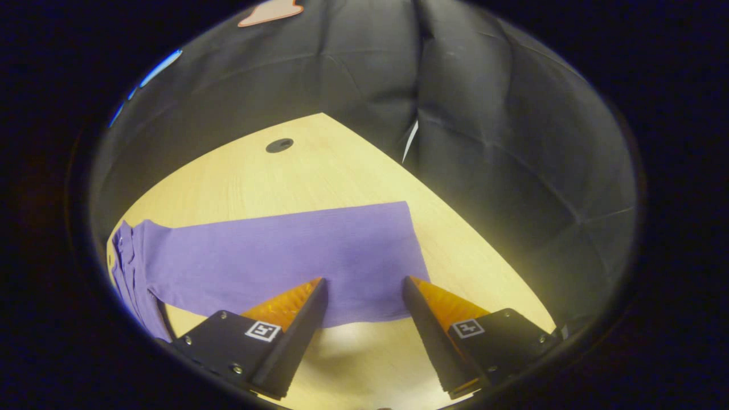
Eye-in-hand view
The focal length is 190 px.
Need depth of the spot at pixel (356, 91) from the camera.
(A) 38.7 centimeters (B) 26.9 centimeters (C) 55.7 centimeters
(A)
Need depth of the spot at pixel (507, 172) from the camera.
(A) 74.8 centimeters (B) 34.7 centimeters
(B)
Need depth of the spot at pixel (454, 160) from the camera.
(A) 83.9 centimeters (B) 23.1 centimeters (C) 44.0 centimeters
(C)
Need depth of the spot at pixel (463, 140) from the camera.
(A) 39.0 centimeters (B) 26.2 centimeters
(A)
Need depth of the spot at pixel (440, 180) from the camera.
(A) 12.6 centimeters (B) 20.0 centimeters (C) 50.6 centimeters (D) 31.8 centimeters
(C)
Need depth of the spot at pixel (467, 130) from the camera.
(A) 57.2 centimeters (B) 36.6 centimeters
(B)
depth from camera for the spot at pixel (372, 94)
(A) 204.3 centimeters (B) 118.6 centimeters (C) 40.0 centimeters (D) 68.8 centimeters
(C)
